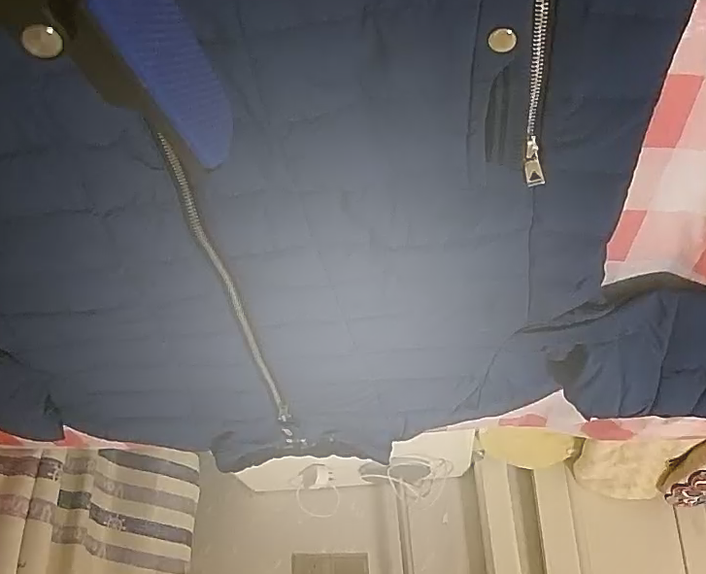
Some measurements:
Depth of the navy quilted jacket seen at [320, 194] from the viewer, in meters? 0.337 metres.
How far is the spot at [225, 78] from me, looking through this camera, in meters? It's roughly 0.273 metres from the lens.
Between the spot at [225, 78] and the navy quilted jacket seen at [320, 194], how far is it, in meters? Roughly 0.091 metres.
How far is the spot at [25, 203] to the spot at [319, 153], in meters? Around 0.187 metres, point to point.
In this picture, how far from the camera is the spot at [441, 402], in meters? Somewhere near 0.545 metres.
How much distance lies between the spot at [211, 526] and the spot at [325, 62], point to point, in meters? I'd say 1.254 metres.
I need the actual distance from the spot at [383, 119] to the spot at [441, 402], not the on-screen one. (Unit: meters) Best guess: 0.319 metres.
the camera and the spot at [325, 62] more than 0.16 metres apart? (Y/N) Y
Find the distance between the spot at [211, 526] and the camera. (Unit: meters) Close to 1.293 metres.
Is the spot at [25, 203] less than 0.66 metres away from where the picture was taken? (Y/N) Y
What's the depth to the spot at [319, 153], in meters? Close to 0.314 metres.
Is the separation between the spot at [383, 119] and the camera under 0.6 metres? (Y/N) Y
